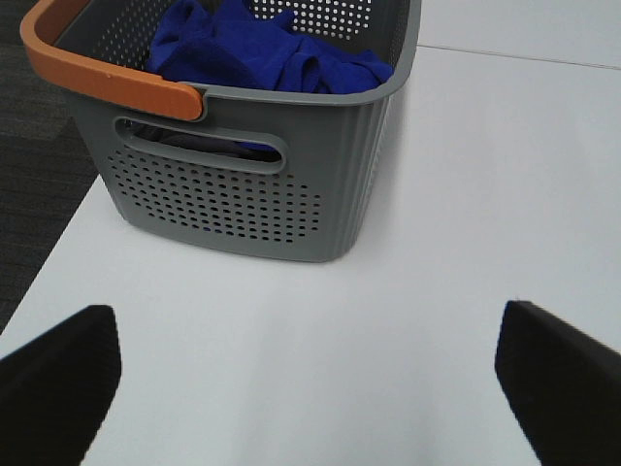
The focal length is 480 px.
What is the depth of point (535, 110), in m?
0.598
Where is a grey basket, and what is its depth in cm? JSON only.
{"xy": [244, 194], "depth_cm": 36.1}
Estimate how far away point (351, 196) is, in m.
0.366
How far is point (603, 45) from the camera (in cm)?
70.7
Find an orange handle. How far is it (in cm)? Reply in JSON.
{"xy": [98, 82], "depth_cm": 29.4}
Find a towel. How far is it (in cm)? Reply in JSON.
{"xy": [263, 49], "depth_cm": 48.9}
